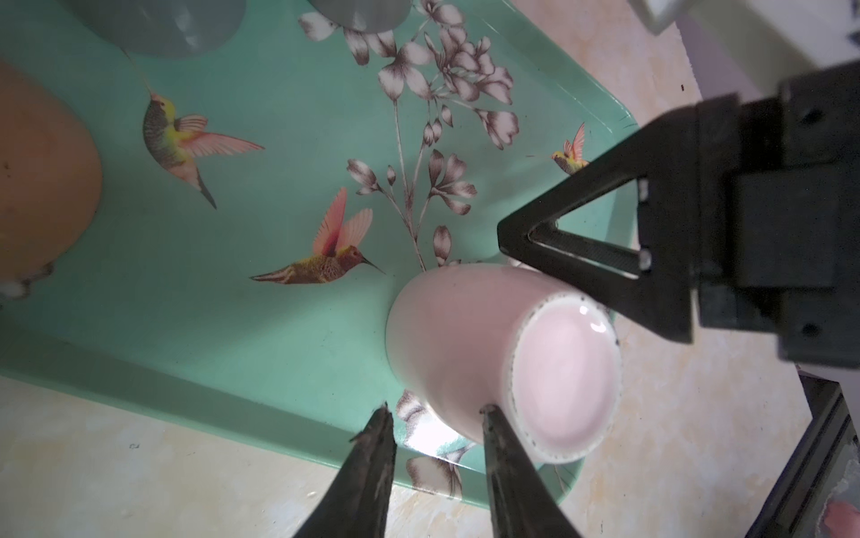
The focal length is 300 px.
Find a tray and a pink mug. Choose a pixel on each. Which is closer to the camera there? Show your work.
Tray: at (150, 329), depth ~ 14.2 cm
Pink mug: at (482, 361), depth ~ 10.4 cm
Comparison: 10.4 < 14.2
Closer: pink mug
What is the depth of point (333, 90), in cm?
18.3
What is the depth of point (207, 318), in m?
0.15
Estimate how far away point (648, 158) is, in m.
0.09
